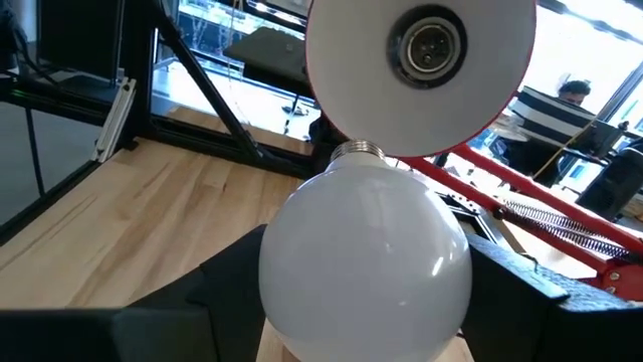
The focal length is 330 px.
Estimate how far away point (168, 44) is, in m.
0.558
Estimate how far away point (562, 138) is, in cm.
212.8
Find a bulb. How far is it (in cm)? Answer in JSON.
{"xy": [365, 259], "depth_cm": 6.8}
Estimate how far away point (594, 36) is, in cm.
314.9
